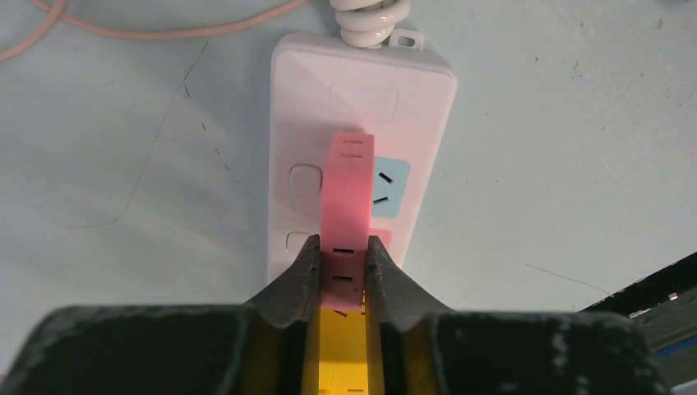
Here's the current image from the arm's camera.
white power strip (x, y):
(362, 91)
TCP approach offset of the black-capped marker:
black-capped marker not visible
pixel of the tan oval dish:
not in this picture
